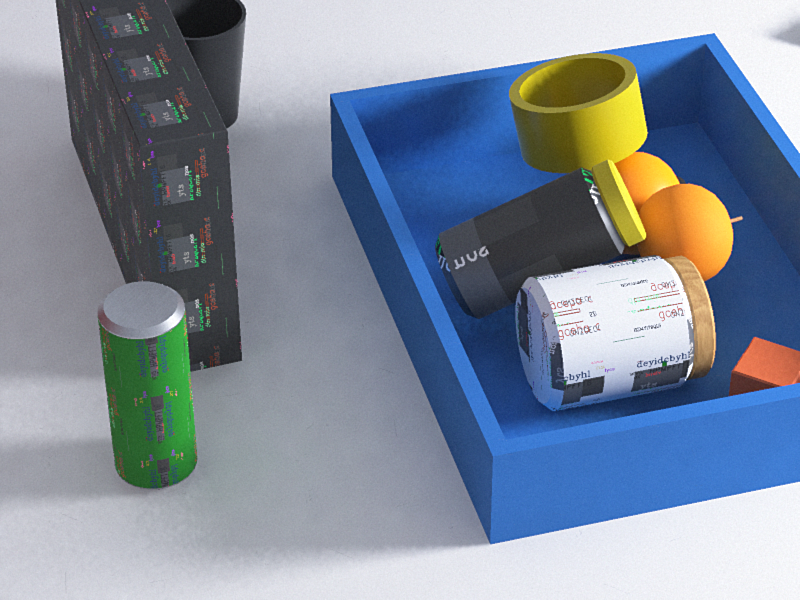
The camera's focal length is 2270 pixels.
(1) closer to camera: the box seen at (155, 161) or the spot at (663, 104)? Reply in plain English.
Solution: Between the box seen at (155, 161) and the spot at (663, 104), the one more in the foreground is the box seen at (155, 161).
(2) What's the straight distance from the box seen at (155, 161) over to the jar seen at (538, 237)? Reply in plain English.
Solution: The actual distance between the box seen at (155, 161) and the jar seen at (538, 237) is close to 0.26 m.
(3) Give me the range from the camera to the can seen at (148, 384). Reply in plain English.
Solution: The camera sees the can seen at (148, 384) at a depth of 1.39 m.
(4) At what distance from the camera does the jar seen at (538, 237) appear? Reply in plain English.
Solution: Measured from the camera, the jar seen at (538, 237) is 1.50 m away.
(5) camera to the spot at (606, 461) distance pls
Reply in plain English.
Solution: The depth of the spot at (606, 461) is 1.39 m.
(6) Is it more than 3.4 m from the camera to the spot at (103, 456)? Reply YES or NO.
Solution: NO
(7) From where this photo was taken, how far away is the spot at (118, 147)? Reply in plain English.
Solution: The spot at (118, 147) sits 1.50 m from the camera.
